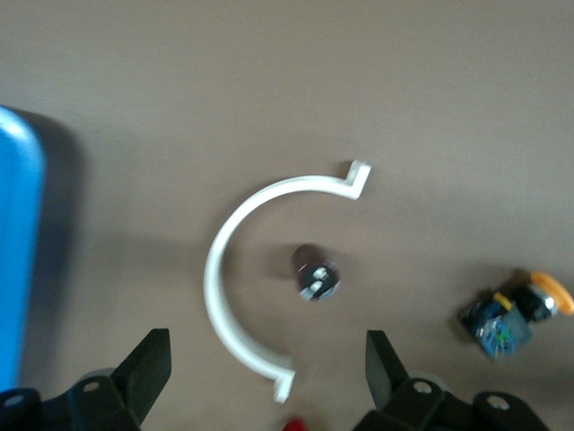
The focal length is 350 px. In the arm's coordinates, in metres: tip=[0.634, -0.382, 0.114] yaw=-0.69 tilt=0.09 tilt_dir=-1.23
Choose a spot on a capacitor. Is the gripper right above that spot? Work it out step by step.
Capacitor: pixel (316, 273)
Where the gripper would land: (265, 277)
Offset right in the image: about 0.033 m
Offset up in the image: about 0.017 m
Image right, in the arm's axes = (cos(yaw), sin(yaw)) = (cos(-0.69), sin(-0.69)) = (0.771, -0.637)
Image up, in the arm's axes = (-sin(yaw), cos(yaw)) = (0.637, 0.771)
Move = offset right * image right + offset up * image up = 0.033 * (0.771, -0.637) + 0.017 * (0.637, 0.771) = (0.036, -0.008) m
Target = tip + move = (0.634, -0.382) + (0.036, -0.008) = (0.670, -0.390) m
Distance to move = sqrt(0.036^2 + (-0.008)^2) = 0.037 m
Lined up (within 0.02 m)? 0.037 >= 0.02, so no
